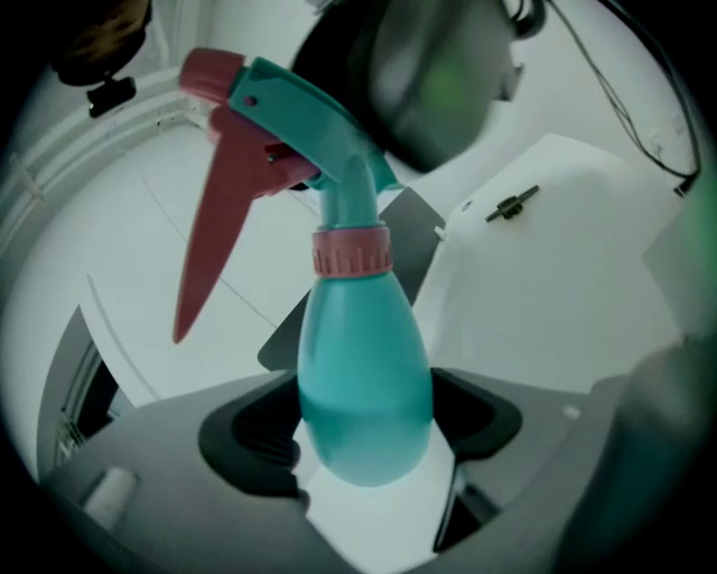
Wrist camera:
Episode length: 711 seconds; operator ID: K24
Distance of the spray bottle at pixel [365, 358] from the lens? 0.077 meters.
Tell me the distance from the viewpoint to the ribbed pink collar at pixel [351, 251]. 0.079 meters.
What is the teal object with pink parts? A spray bottle
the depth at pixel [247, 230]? 0.596 meters.
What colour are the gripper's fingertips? Black
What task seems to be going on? Gripping a spray bottle
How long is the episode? The episode is 711 seconds long.
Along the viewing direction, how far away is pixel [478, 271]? 0.321 meters.
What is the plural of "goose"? Geese
